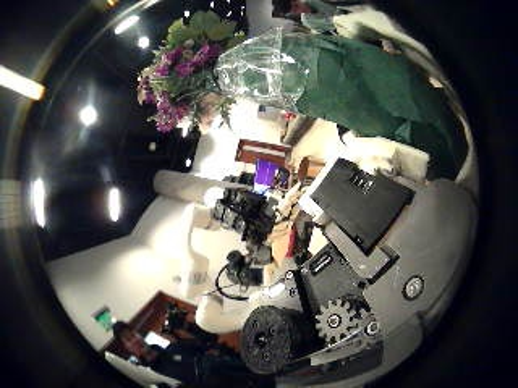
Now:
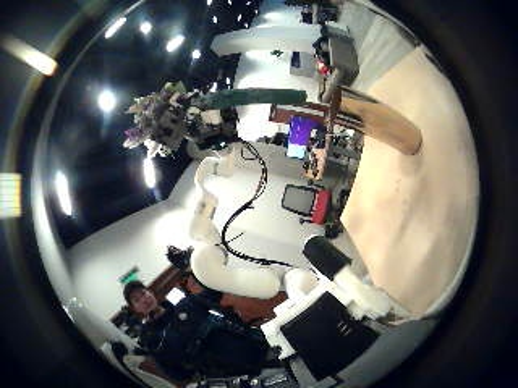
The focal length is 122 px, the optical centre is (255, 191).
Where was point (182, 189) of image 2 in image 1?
[145, 227]
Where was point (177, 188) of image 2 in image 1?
[140, 225]
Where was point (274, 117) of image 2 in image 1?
[240, 157]
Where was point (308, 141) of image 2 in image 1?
[272, 181]
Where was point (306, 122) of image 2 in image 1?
[270, 165]
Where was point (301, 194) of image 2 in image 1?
hidden
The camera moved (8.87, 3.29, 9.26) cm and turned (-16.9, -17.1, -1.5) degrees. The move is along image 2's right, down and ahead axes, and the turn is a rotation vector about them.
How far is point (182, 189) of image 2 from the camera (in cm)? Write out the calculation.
Same point in image 1: (145, 227)
Lens distortion: too large to triangulate
Estimated depth ≈ 239.7 cm
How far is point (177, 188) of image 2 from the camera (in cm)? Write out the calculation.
Same point in image 1: (140, 225)
Lens distortion: too large to triangulate
Estimated depth ≈ 242.8 cm
